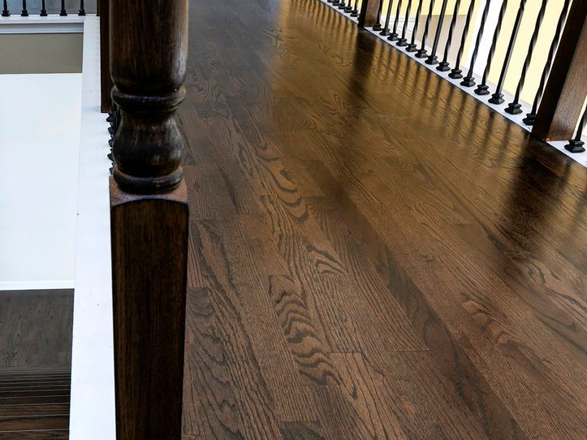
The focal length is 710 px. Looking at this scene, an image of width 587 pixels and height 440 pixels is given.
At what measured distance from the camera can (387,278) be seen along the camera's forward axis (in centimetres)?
158

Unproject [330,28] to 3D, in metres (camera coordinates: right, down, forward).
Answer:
(0.14, -0.93, 3.71)

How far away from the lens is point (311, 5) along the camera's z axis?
14.0 ft

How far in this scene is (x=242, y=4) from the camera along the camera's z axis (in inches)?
164

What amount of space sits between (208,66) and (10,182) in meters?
3.19

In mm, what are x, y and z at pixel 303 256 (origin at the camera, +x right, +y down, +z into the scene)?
(10, 83, 1630)

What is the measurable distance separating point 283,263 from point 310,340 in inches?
10.8

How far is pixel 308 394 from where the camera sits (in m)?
1.22

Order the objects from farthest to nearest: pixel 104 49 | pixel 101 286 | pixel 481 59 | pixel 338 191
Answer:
pixel 481 59 → pixel 104 49 → pixel 338 191 → pixel 101 286

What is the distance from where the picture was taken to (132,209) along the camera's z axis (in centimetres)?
77

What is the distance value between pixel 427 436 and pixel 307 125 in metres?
1.39

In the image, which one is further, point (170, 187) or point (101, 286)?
point (101, 286)

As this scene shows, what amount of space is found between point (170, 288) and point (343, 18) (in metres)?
3.34

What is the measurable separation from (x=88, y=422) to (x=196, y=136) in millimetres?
1294

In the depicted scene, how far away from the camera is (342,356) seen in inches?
52.2

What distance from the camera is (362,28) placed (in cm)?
363

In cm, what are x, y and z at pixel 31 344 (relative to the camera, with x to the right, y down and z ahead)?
(-201, 96, 515)

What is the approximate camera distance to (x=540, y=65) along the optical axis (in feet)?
23.0

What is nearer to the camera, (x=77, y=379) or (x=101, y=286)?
(x=77, y=379)

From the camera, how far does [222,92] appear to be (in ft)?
8.66

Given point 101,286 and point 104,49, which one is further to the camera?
point 104,49

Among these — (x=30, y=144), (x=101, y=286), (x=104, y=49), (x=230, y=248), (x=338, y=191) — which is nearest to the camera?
(x=101, y=286)

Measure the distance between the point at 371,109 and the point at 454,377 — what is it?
142 cm
